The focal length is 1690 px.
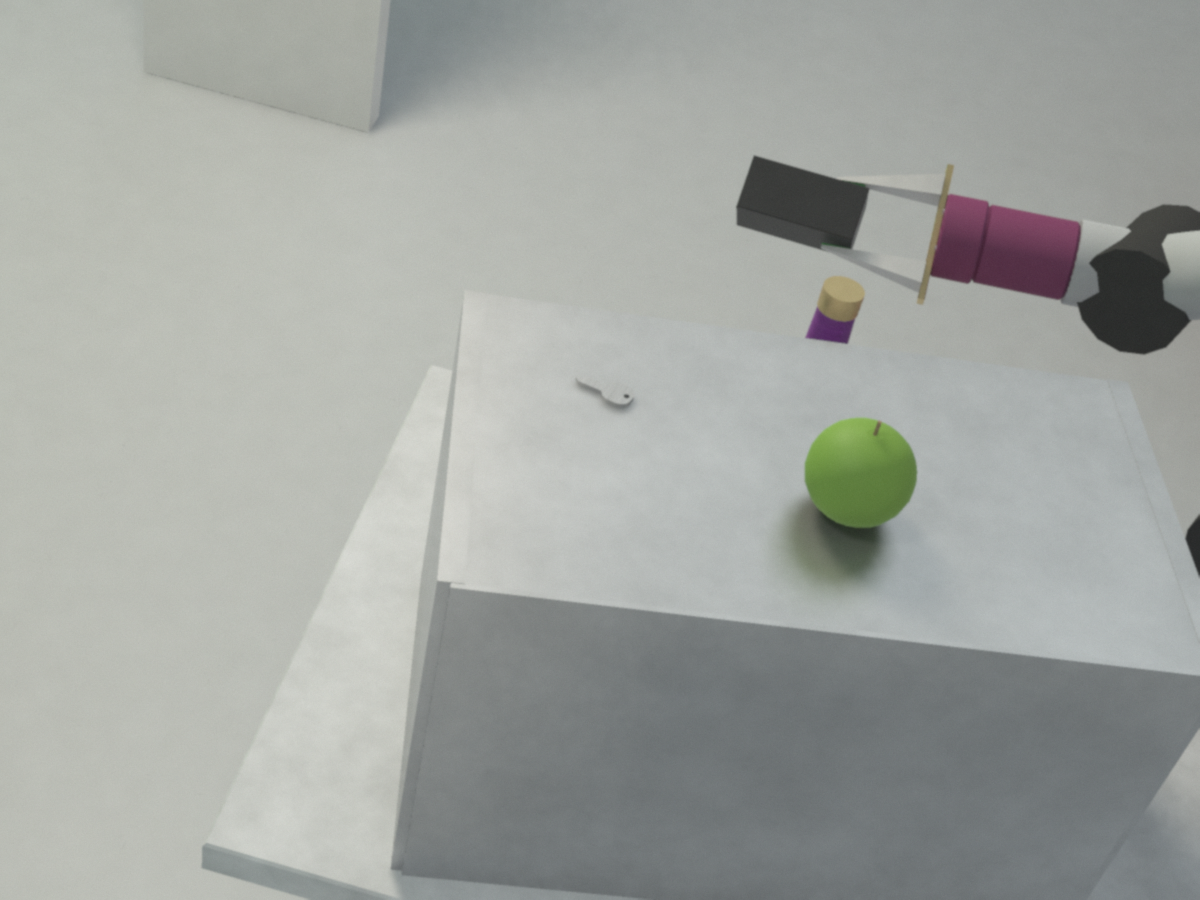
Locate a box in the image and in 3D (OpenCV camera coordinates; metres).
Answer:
(800,205), at (0.173, -0.211, 1.457)

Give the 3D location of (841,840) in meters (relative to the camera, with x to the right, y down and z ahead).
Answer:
(0.157, 0.254, 1.097)

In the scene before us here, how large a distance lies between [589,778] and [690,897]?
14.8cm

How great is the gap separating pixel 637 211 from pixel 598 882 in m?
2.219

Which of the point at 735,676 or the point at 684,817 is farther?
the point at 684,817

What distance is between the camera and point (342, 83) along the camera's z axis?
319.1 cm

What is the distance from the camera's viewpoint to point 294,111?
325.4cm

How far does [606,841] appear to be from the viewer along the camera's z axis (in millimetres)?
1097

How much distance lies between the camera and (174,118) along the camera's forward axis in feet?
10.418

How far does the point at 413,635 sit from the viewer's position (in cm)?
127.7

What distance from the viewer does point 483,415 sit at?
1.046 m

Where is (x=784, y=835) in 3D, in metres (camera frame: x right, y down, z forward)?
(0.119, 0.250, 1.094)

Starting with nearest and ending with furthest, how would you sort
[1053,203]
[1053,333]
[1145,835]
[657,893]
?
[657,893] < [1145,835] < [1053,333] < [1053,203]

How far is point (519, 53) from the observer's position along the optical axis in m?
3.581

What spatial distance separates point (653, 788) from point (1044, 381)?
396mm

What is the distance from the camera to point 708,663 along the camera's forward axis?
979mm

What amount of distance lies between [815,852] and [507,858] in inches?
7.96

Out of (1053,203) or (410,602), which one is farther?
(1053,203)
